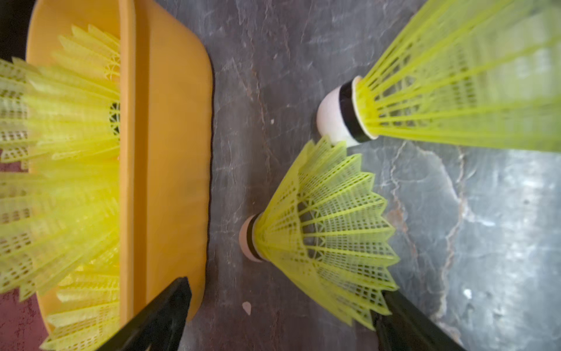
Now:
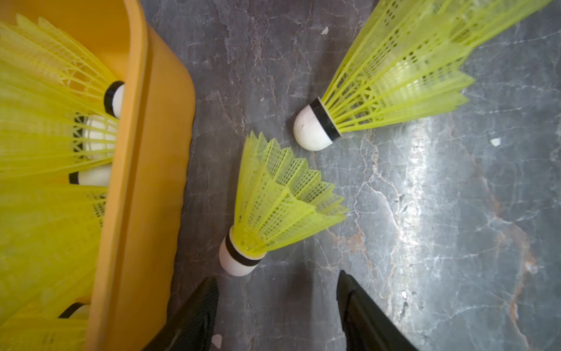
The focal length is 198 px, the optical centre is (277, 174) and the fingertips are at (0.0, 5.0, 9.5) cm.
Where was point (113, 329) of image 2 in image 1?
[145, 287]
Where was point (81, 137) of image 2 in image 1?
[116, 121]
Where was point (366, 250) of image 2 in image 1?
[409, 230]
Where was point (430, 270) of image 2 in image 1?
[517, 265]
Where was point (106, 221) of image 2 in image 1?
[120, 191]
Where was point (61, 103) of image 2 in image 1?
[98, 94]
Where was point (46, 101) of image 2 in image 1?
[86, 93]
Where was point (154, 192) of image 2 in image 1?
[170, 165]
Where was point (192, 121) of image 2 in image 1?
[212, 96]
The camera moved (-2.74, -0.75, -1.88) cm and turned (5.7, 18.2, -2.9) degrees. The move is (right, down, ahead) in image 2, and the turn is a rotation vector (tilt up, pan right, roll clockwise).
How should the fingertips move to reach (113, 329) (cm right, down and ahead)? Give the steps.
Match in image 1: (145, 287)
Lens distortion: small
Corrected for the turn = (145, 287) rotated by (-5.7, -18.2, 2.9) degrees = (-5, 353)
Shift in x = -5 - 113 = -118 px
Pixels from centre = -5 - 277 = -282 px
Depth = (focal length × move right - pixels from centre × move ahead) / shift = (198 × (-2.74) - (-282) × (-1.88)) / (-118) = (-542.52 - 530.16) / (-118) = -1072.68 / (-118) = 9.1 cm
Right of the camera ≈ -7.6 cm
Down from the camera ≈ 6.7 cm
Offset = (right, down, depth) - fingertips = (-7.6, 6.7, 9.1) - (0.0, 5.0, 9.5) = (-7.6, 1.7, -0.4) cm
Between the fingers? no
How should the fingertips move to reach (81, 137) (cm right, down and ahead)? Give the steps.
Match in image 1: (116, 121)
Lens distortion: small
Corrected for the turn = (116, 121) rotated by (-5.7, -18.2, 2.9) degrees = (-18, 111)
Shift in x = -18 - 81 = -99 px
Pixels from centre = -18 - 277 = -295 px
Depth = (focal length × move right - pixels from centre × move ahead) / shift = (198 × (-2.74) - (-295) × (-1.88)) / (-99) = (-542.52 - 554.6) / (-99) = -1097.12 / (-99) = 11.1 cm
Right of the camera ≈ -11.1 cm
Down from the camera ≈ -1.9 cm
Offset = (right, down, depth) - fingertips = (-11.1, -1.9, 11.1) - (0.0, 5.0, 9.5) = (-11.1, -6.9, 1.6) cm
Between the fingers? no
